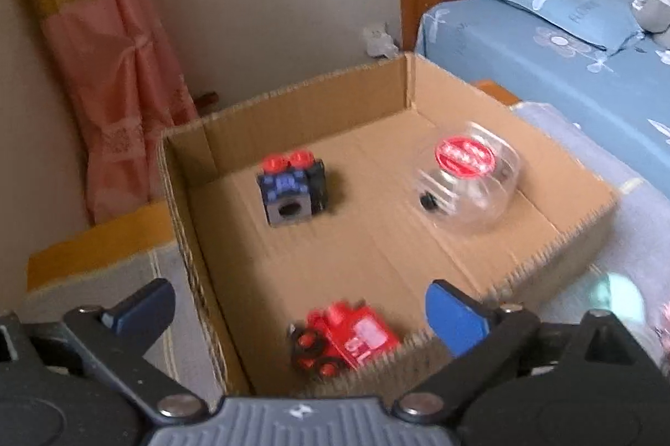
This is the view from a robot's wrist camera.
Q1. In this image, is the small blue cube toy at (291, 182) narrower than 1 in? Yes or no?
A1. No.

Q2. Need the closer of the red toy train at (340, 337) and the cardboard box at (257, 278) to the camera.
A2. red toy train

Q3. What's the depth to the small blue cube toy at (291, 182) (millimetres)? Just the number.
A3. 299

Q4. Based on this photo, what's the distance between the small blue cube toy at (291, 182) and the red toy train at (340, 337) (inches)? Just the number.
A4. 5.0

